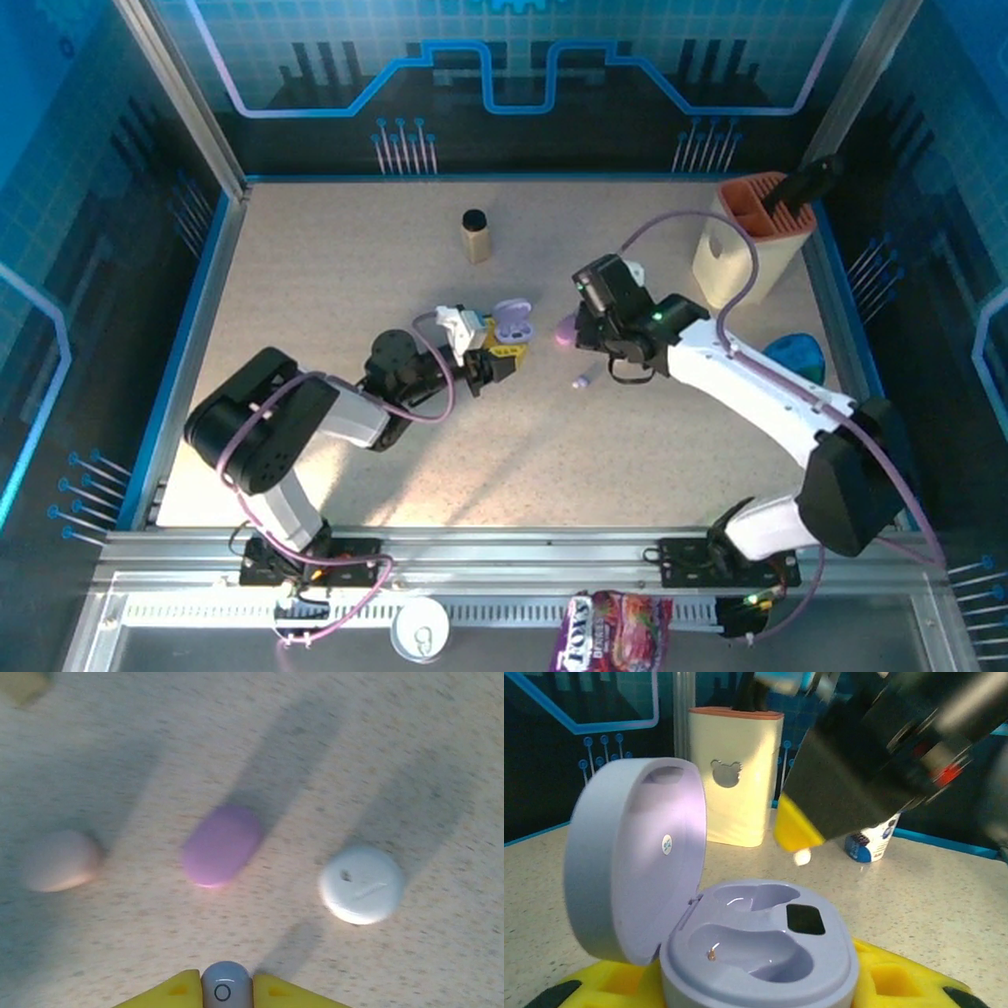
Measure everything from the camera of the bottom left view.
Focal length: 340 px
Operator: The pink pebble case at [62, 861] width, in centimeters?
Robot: 4.3 cm, roughly.
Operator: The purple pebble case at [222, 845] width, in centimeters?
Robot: 4.1 cm, roughly.
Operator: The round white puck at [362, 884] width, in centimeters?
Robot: 4.8 cm, roughly.
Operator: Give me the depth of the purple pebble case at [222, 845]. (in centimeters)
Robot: It's about 22.3 cm away.
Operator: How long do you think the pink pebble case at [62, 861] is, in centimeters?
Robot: That's around 6.2 cm.
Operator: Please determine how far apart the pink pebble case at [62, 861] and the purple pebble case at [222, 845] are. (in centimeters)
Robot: It's about 11.9 cm.
